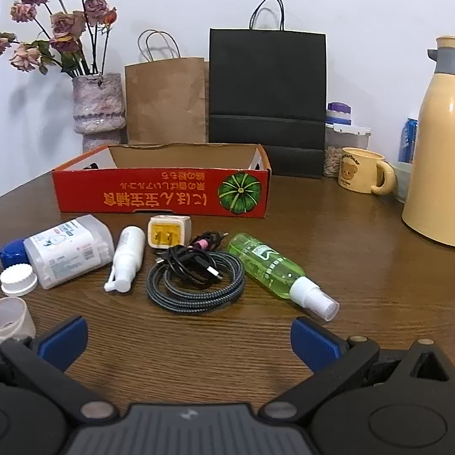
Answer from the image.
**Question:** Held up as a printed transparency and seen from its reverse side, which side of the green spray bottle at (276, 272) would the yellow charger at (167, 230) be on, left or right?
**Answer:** Right

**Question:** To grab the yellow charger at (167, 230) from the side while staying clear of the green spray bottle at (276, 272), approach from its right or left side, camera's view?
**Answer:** Left

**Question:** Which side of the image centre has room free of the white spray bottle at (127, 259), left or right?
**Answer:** Right

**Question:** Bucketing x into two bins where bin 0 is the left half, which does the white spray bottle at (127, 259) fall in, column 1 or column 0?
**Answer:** Column 0

